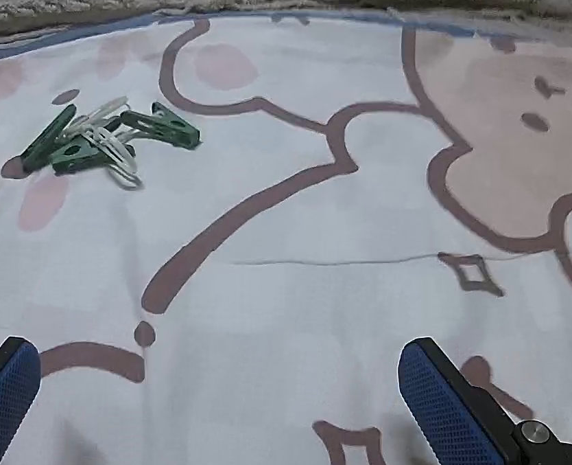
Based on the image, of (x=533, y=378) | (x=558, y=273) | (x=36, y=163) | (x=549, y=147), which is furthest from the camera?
(x=549, y=147)

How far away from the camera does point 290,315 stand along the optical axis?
0.163 metres

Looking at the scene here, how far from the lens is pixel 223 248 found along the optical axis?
0.615 ft

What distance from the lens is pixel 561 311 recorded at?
16.4 cm

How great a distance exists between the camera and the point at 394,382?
14.4 centimetres

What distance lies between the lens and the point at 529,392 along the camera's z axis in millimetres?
139

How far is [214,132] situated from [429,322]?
16.3cm

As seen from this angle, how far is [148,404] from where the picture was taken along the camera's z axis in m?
0.135

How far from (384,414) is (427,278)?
0.066 metres

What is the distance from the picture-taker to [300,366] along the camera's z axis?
0.148 m

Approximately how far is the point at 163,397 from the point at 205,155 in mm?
141

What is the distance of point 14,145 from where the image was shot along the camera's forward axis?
24.8 centimetres

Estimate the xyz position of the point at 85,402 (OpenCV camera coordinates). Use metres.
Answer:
(-0.071, 0.063, 0.133)

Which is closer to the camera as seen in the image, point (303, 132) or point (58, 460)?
point (58, 460)

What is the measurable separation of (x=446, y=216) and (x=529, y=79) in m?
0.196

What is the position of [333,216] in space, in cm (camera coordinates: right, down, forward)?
(2.3, -0.7, 20.3)

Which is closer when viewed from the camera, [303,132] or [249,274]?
[249,274]
